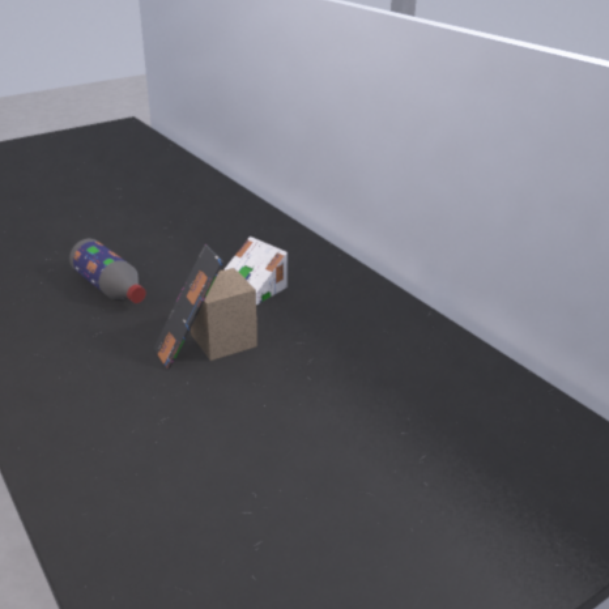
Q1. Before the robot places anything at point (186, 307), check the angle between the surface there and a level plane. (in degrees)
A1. 59

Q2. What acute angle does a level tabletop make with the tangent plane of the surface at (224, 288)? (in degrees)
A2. 0

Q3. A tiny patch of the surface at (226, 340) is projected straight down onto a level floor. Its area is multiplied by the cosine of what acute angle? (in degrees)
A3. 90

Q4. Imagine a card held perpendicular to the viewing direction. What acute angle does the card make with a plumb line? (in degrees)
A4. 32

